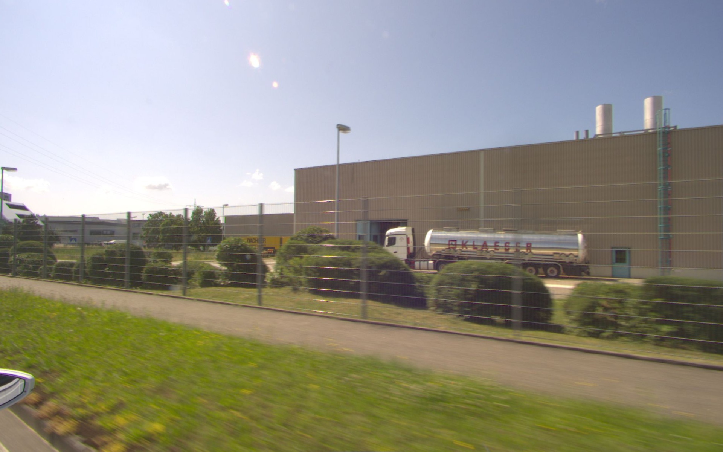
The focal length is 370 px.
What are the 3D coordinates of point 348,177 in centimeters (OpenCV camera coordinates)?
(-142, -555, 3833)

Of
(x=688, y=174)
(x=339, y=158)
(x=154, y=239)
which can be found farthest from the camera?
(x=688, y=174)

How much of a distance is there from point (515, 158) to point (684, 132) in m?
11.0

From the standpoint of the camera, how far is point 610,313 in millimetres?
7477

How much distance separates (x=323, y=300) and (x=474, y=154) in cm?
2652

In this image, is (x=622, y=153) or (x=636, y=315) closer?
(x=636, y=315)

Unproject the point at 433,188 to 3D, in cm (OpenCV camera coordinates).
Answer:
(659, -397, 3411)

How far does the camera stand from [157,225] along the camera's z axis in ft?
31.5

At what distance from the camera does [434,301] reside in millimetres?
9184

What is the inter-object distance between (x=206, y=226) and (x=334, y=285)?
146 inches

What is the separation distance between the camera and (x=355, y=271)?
10.2m

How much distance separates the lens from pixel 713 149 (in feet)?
82.7

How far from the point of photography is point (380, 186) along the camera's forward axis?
36.6 metres

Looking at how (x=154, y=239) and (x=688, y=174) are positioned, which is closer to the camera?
(x=154, y=239)

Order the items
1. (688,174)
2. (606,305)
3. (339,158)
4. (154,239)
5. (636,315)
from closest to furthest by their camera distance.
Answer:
1. (636,315)
2. (606,305)
3. (154,239)
4. (339,158)
5. (688,174)

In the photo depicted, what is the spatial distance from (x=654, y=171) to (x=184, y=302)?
31594 mm

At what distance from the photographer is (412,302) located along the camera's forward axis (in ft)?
32.7

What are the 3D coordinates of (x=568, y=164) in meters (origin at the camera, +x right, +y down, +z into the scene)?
(16.29, -5.15, 29.14)

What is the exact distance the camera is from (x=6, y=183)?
1144 inches

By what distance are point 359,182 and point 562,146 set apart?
1826cm

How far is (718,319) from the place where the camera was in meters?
6.19

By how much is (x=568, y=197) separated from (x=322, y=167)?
2342 centimetres

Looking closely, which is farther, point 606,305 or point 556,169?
point 556,169
